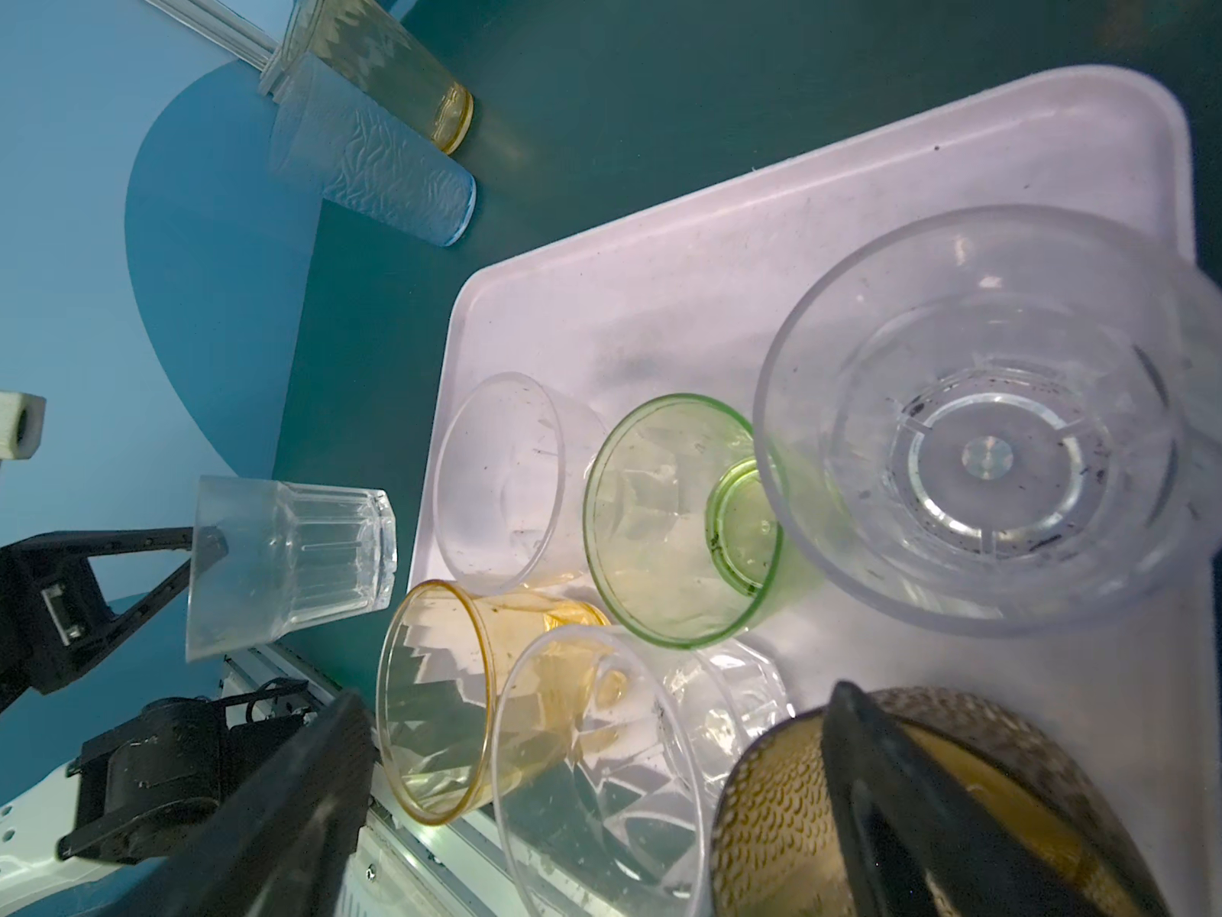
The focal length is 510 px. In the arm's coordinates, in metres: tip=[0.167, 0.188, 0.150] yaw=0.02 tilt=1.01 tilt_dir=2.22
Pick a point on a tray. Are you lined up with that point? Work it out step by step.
Tray: pixel (648, 307)
Spot straight below the gripper: (833, 646)
Error right in the image ~ -0.075 m
Error up in the image ~ 0.160 m
Image right, in the arm's axes = (cos(yaw), sin(yaw)) = (cos(0.02), sin(0.02)) = (1.000, 0.020)
Image up, in the arm's axes = (-sin(yaw), cos(yaw)) = (-0.020, 1.000)
Move = error right * image right + error up * image up = -0.075 * (1.000, 0.020) + 0.160 * (-0.020, 1.000) = (-0.078, 0.159) m
Target = tip + move = (0.167, 0.188) + (-0.078, 0.159) = (0.089, 0.347) m
Distance to move = sqrt((-0.078)**2 + 0.159**2) = 0.177 m
Lined up (within 0.02 m)? 0.177 >= 0.02, so no
